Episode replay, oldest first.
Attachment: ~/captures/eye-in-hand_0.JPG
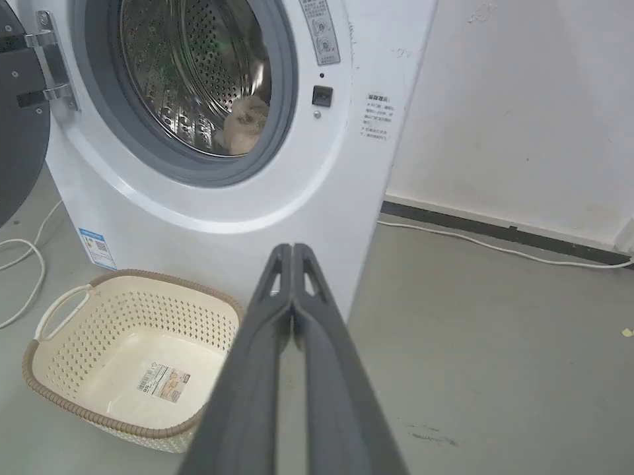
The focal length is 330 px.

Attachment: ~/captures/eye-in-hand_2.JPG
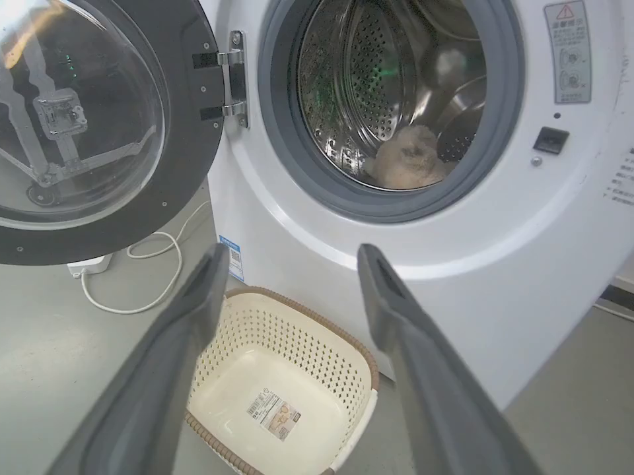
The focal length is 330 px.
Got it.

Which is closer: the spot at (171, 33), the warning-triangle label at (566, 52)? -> warning-triangle label at (566, 52)
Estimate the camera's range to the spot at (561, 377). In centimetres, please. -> 66.0
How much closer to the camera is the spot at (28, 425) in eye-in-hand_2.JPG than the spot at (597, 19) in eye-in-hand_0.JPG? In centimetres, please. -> 17.3
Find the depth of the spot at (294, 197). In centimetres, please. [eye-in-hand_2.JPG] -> 54.6
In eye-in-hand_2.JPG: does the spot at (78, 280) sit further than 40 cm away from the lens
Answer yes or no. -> Yes.
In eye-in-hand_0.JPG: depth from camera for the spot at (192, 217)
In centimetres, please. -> 55.0
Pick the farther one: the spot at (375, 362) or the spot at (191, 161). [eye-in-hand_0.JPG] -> spot at (375, 362)
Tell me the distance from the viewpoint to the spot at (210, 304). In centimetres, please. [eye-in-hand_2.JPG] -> 8.5
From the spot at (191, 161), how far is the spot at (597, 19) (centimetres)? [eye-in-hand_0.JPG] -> 85.3
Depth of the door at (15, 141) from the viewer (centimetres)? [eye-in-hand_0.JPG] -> 41.9
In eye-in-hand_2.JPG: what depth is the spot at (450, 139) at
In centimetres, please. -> 69.7
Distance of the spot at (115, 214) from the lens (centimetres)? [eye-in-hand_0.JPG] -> 58.1
